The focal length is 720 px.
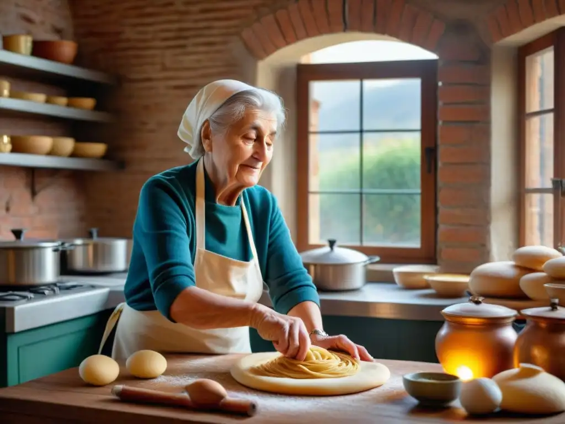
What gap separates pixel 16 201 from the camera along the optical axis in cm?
359

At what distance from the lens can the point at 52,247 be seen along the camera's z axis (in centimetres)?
303

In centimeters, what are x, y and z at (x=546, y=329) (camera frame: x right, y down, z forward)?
(60, 27, 162)

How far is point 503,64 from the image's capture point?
130 inches

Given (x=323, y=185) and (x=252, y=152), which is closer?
(x=252, y=152)

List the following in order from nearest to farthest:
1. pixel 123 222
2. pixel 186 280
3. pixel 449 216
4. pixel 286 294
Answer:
pixel 186 280, pixel 286 294, pixel 449 216, pixel 123 222

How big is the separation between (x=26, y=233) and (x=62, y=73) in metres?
0.83

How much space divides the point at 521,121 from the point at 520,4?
1.75ft

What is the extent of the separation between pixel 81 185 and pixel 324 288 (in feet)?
5.56

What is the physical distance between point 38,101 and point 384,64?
5.66 ft

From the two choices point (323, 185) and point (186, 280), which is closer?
point (186, 280)

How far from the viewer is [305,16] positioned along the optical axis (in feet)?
11.4

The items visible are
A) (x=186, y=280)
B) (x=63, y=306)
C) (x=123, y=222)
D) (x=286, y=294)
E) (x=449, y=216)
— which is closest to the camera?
(x=186, y=280)

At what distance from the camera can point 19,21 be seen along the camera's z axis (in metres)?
3.61

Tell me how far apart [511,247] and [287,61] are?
1494 millimetres

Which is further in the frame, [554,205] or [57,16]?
[57,16]

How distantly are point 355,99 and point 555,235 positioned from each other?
1.27 meters

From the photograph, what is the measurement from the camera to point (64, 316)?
2.80m

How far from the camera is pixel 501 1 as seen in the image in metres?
3.18

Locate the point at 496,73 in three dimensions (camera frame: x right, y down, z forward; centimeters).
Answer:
(98, -63, 329)

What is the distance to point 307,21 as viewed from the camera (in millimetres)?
3484

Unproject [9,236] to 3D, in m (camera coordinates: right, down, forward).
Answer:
(-1.35, 0.12, 3.54)

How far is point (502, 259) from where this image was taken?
3.31 m
